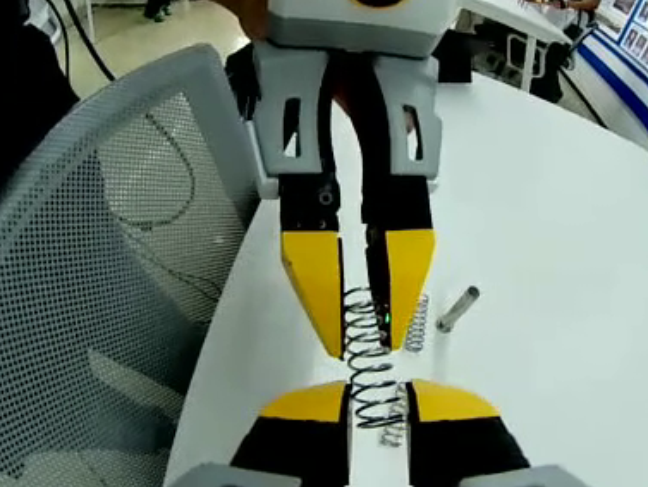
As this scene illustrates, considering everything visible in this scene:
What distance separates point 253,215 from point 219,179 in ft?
0.207

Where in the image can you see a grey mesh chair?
(85, 302)

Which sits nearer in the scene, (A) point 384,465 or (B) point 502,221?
(A) point 384,465

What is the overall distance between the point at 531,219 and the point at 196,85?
16.60 inches

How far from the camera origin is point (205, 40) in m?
2.328

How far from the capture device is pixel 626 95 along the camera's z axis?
2210 millimetres

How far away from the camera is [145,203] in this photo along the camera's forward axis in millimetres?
272

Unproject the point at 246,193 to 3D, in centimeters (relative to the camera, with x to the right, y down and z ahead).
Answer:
(-8.2, -5.1, 37.5)

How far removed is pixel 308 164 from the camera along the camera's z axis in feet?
0.446

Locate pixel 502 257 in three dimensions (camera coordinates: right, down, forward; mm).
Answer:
(197, 18, 368)

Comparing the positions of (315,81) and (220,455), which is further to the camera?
(220,455)

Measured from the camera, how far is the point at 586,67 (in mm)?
2855

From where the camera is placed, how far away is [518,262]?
0.366 m

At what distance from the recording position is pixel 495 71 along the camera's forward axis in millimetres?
2190

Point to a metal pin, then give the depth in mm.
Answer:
[459, 307], 275 mm

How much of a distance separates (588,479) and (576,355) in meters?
0.136

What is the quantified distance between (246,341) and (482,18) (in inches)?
113.62

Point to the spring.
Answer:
(366, 362)

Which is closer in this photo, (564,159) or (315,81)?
(315,81)

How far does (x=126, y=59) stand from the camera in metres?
2.026
